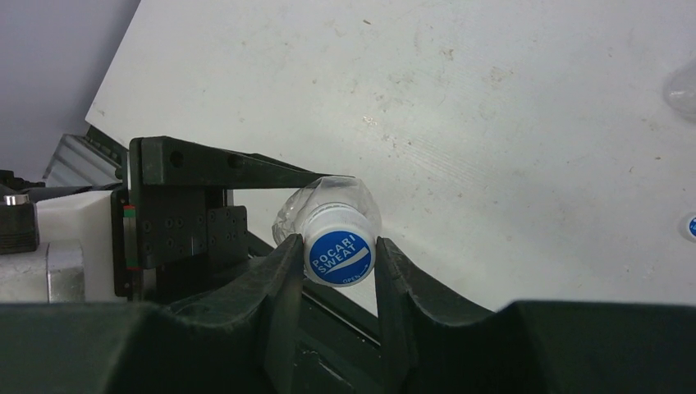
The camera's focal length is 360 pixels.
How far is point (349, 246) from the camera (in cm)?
14.0
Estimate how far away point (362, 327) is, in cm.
48.1
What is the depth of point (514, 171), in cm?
44.0
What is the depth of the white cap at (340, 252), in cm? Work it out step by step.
Real span ≈ 3.4 cm
Opposite edges: (336, 203), (343, 286)
Apparent span = √((343 - 336)² + (286 - 203)²) = 83 px
Depth = focal length · real span / apparent span = 360 · 3.4 / 83 = 14.7 cm
